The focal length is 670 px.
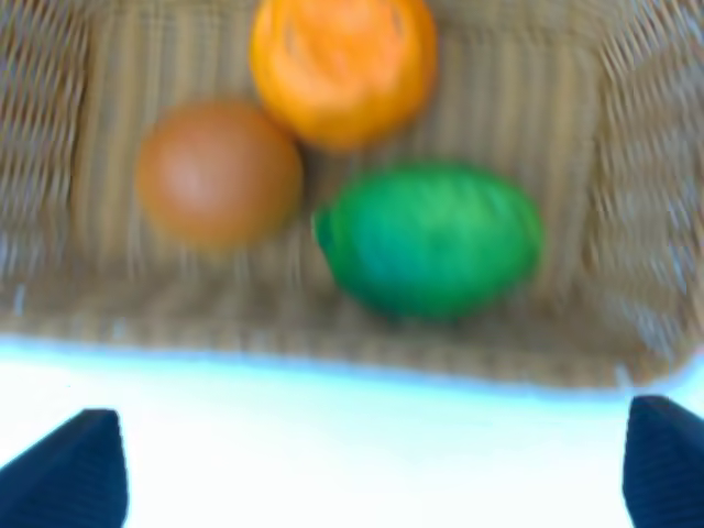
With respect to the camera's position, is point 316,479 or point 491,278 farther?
point 316,479

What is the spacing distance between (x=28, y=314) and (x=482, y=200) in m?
0.178

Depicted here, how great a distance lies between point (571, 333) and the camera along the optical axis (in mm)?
289

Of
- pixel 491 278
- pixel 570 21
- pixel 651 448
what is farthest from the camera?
pixel 570 21

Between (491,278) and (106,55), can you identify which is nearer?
(491,278)

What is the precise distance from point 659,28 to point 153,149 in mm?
215

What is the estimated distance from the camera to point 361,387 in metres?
0.323

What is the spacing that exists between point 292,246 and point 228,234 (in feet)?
0.171

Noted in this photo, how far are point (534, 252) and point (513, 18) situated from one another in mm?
123

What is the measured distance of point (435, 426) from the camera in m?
0.322

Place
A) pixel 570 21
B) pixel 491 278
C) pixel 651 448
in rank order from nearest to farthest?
pixel 651 448 < pixel 491 278 < pixel 570 21

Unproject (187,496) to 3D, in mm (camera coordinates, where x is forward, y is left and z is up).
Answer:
(321, 79, -109)

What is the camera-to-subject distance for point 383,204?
26.0cm

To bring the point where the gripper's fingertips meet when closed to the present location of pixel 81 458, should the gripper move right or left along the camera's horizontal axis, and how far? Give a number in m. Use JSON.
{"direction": "left", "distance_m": 0.044}

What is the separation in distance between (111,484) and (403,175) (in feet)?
0.580

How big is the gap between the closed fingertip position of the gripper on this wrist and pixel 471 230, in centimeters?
14.7

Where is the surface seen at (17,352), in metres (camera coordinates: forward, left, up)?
(0.326, 0.162, -0.042)

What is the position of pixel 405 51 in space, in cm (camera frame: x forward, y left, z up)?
(26.5, -2.0, 8.5)

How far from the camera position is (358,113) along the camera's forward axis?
0.881 feet

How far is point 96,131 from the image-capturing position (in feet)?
1.034

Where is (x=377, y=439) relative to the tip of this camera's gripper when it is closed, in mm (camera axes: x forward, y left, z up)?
(202, -9, -53)

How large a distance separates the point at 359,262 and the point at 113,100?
0.483 feet

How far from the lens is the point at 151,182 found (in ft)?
0.891

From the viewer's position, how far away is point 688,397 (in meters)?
0.323

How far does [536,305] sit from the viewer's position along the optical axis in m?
0.317

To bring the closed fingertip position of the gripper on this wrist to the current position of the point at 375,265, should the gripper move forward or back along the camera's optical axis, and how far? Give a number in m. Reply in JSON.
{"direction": "forward", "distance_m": 0.144}
